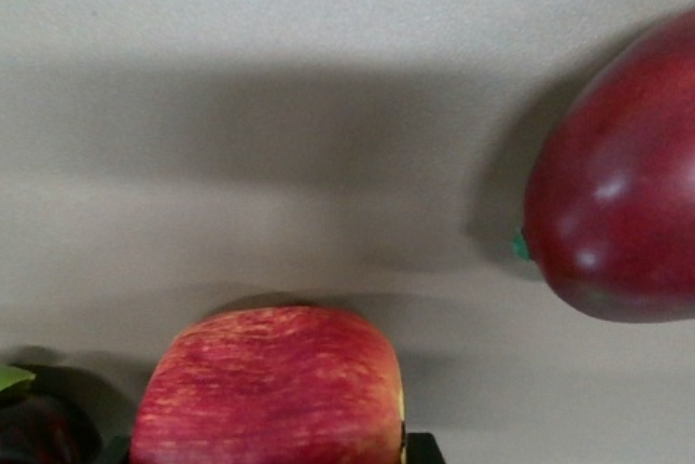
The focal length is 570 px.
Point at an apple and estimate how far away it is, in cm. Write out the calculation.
Location: (266, 449)
Opposite edges: (132, 445), (402, 445)
Size in pixels = 402 - 132 = 270 px
Physical size ≈ 6.4 cm
Distance from the camera = focal length * physical size / size in pixels = 570 * 6.4 / 270 = 13.5 cm
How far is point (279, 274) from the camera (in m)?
0.17
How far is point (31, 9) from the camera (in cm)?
14.5
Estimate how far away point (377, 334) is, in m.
0.16
